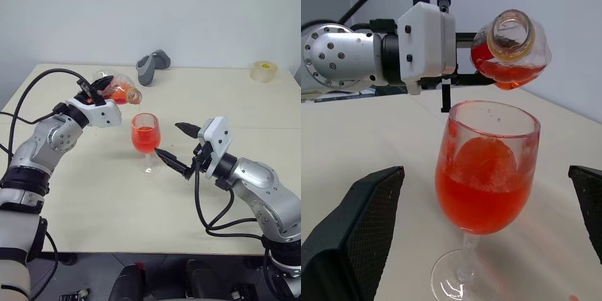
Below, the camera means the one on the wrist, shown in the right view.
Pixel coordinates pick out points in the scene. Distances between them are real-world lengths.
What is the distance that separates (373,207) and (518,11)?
16.9 cm

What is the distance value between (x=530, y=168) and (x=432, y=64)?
3.95 inches

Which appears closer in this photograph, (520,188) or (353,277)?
(353,277)

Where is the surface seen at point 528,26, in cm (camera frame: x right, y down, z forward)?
(5.4, -8.7, 17.2)

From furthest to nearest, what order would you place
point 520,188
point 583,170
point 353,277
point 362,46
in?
point 362,46
point 520,188
point 583,170
point 353,277

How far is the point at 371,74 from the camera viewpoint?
0.232 m

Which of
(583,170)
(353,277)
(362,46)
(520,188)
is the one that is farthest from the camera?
(362,46)

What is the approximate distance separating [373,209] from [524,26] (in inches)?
6.44

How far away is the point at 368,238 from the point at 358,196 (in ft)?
0.039

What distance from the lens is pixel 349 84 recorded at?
24.1 cm

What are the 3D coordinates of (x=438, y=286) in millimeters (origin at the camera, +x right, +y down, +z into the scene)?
(-13, 134, 244)

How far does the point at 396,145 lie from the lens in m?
0.460

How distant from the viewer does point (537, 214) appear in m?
0.333

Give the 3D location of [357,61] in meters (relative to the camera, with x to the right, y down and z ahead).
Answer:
(-0.084, -0.080, 0.225)

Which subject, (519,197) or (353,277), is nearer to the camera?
(353,277)

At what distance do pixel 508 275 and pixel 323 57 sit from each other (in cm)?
27.8

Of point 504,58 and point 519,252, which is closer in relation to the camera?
point 504,58

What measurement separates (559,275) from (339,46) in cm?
31.3

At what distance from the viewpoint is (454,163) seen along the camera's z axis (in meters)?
0.169

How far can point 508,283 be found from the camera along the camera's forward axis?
0.250 metres

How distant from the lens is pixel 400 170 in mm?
99

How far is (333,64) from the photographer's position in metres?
0.228

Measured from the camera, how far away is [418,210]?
32.8cm
